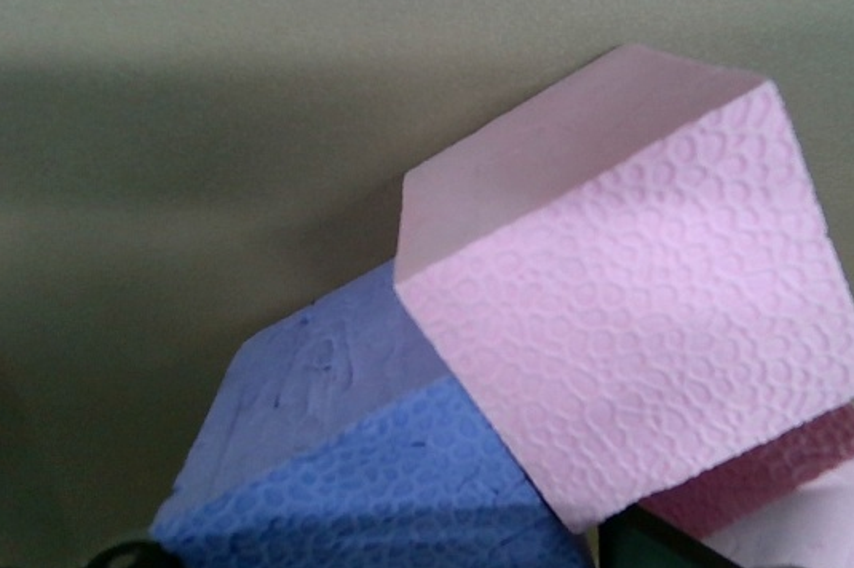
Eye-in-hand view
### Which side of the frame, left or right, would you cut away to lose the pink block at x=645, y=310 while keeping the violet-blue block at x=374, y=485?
right

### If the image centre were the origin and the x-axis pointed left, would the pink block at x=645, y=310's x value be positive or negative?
negative

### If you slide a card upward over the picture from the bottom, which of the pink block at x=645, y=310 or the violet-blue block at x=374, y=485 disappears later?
the pink block

